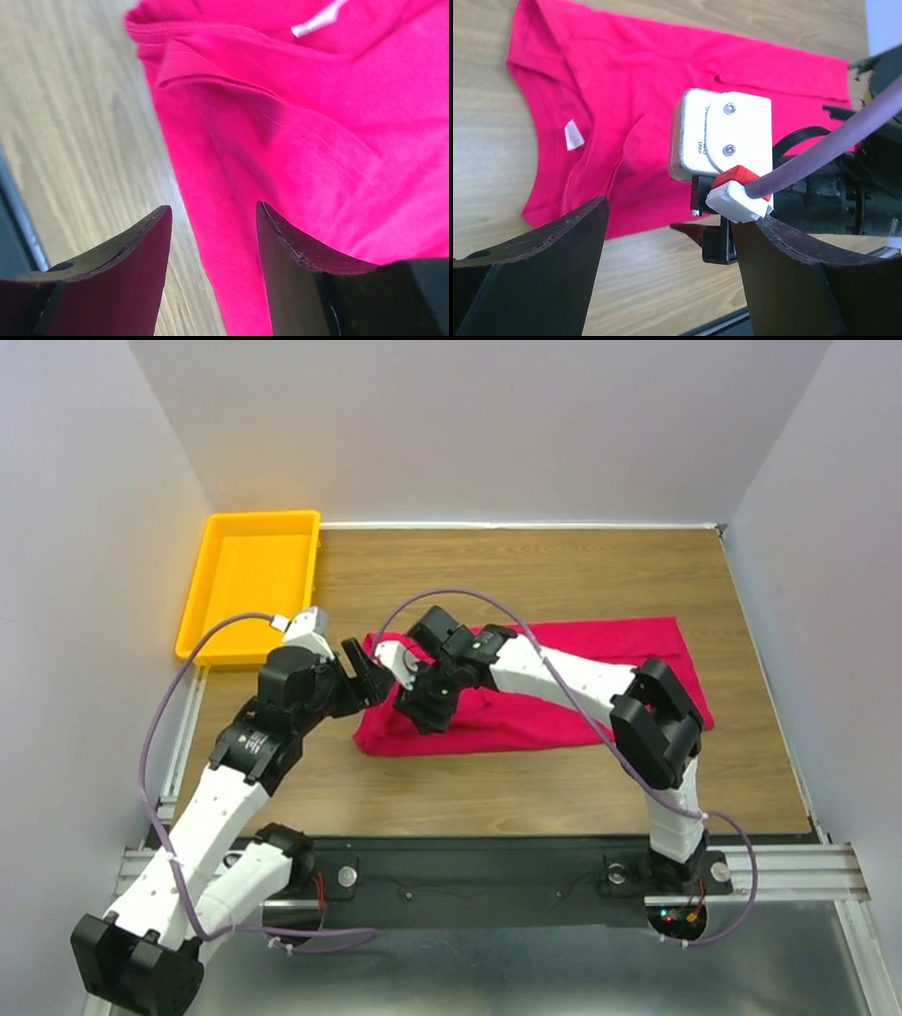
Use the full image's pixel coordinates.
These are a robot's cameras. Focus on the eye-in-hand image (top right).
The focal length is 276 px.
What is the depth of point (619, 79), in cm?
32.3
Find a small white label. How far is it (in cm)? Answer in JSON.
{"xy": [574, 135], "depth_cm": 28.7}
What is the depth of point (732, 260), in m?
0.16
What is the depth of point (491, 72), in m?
0.26
